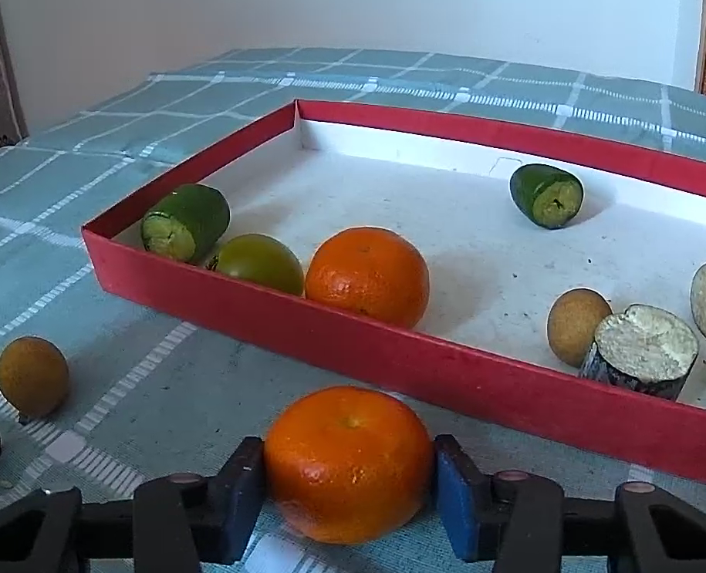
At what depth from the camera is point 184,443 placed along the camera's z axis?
0.581 feet

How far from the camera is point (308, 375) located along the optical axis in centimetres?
20.1

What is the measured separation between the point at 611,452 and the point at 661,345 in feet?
0.12

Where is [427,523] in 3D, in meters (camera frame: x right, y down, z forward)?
(0.021, 0.064, 0.147)

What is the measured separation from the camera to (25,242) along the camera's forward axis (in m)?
0.30

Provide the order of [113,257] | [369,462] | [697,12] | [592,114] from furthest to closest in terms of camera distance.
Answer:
[697,12], [592,114], [113,257], [369,462]

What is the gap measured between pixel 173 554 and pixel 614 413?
0.12 metres

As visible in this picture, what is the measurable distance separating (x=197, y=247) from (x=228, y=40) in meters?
0.73

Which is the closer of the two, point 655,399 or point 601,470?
point 655,399

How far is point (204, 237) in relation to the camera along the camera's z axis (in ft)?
0.83

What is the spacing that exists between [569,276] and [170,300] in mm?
168

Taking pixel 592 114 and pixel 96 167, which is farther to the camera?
pixel 592 114

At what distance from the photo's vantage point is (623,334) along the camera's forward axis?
16.3cm

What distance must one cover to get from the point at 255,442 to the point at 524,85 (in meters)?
0.48

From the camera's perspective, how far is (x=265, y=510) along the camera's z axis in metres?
0.15

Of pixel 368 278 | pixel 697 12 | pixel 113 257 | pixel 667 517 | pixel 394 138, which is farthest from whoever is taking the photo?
pixel 697 12

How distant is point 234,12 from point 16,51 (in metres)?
0.47

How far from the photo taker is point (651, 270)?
0.24 m

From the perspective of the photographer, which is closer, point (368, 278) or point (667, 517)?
point (667, 517)

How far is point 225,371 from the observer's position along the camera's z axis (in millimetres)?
205

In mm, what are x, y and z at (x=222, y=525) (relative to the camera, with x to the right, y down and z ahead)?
(-22, 39, 88)

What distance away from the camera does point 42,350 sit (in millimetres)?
186

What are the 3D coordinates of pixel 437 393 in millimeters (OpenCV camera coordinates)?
(26, 33, 178)
